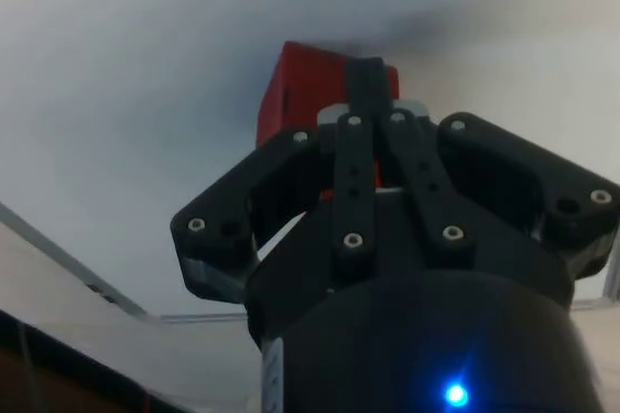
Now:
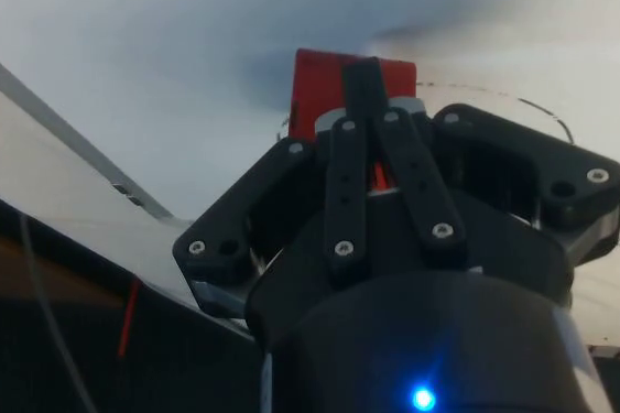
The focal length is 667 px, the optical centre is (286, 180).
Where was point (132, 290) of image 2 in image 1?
[144, 405]
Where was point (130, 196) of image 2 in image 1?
[103, 294]
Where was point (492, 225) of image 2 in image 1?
moved
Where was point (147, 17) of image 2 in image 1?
[71, 132]
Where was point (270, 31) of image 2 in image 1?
[166, 136]
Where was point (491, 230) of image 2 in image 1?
moved
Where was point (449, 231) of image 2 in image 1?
moved
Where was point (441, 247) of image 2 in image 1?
moved
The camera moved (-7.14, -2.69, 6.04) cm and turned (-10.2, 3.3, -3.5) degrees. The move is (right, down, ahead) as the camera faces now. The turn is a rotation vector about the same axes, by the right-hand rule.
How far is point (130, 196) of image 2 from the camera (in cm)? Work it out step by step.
In image 1: (103, 294)
Lens distortion: small
Without the rotation = (103, 294) rotated by (10.2, -3.3, 3.5) degrees = (61, 163)
Shift in x = 61 - 130 = -69 px
Pixels from centre = 61 - 286 = -225 px
Depth = (focal length · move right - pixels from centre · move ahead) / shift = (667 · (-7.14) - (-225) · 6.04) / (-69) = (-4762.38 - (-1359)) / (-69) = -3403.38 / (-69) = 49.3 cm
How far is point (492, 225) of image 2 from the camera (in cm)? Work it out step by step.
In image 1: it moved, so can't triangulate
Depth by eye ≈ 14.2 cm
